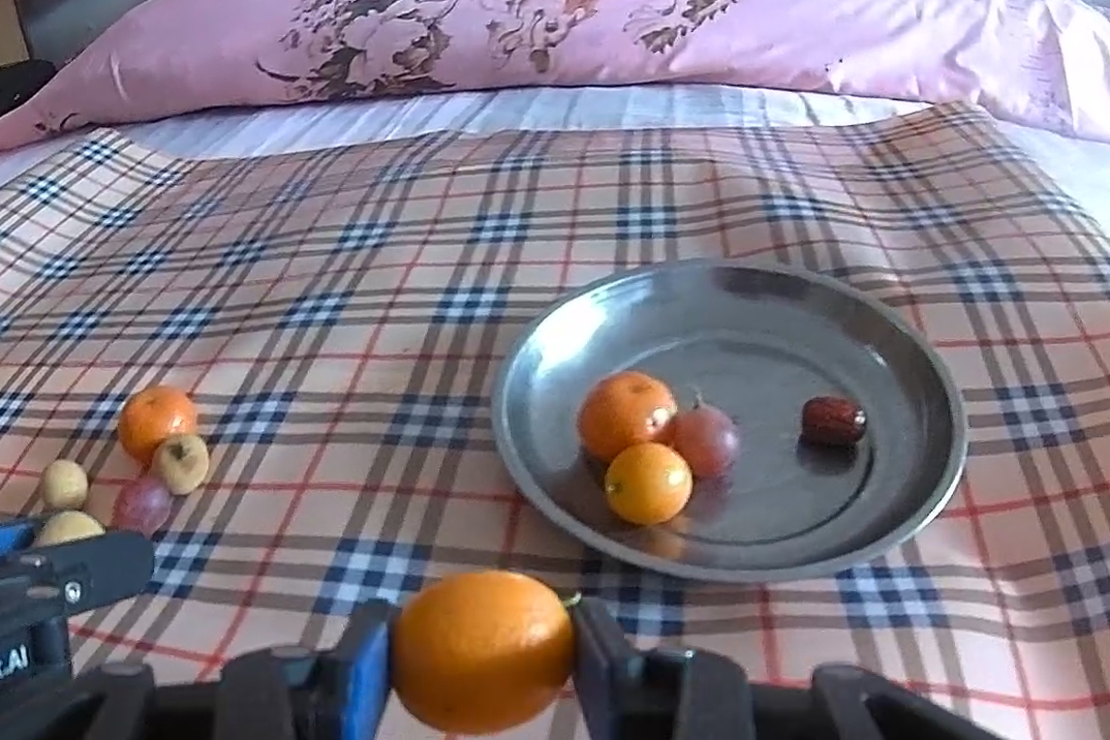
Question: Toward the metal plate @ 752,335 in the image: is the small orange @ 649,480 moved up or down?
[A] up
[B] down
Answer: A

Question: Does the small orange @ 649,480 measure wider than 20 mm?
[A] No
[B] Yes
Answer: B

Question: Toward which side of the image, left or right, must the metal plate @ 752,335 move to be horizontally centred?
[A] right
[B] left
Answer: B

